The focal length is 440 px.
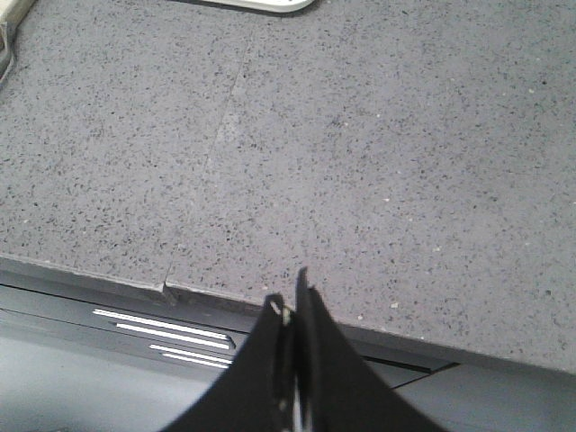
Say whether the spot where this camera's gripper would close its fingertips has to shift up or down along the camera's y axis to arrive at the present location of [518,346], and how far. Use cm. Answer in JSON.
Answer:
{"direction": "down", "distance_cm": 4.9}

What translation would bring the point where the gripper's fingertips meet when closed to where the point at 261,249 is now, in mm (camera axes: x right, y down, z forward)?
(-18, -3, 168)

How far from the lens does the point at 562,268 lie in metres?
0.280

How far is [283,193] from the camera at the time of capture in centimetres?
30.3

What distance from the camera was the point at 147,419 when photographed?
41.59 inches

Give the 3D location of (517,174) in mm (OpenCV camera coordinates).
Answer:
(162, -22, 311)

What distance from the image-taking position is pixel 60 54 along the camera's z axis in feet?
1.179

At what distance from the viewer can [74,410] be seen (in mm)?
1070

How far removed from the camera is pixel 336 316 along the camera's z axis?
26.6 centimetres

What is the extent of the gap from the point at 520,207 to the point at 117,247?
26.7cm

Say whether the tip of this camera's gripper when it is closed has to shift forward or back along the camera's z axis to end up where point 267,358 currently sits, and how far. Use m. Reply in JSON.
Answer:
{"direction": "back", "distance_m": 0.035}

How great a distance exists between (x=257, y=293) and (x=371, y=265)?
74 mm

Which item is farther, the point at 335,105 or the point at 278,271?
the point at 335,105

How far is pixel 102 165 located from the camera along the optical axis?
313 millimetres

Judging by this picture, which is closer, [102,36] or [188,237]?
[188,237]

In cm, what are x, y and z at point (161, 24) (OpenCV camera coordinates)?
(-10.4, -15.1, 37.4)

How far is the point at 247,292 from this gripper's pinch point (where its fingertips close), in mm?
159

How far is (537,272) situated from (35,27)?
42.3 centimetres

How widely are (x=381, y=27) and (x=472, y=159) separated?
5.61 inches

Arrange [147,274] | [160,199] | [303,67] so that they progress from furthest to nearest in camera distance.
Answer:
[303,67]
[160,199]
[147,274]

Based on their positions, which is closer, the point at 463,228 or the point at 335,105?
the point at 463,228

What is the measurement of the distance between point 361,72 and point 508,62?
0.119 metres

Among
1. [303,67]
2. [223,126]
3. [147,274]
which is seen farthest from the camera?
[303,67]

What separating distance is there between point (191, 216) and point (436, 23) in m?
0.263

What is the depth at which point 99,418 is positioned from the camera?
3.478 feet

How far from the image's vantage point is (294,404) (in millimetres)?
99

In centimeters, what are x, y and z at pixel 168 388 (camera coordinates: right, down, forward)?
(-28.4, 44.5, 108.7)
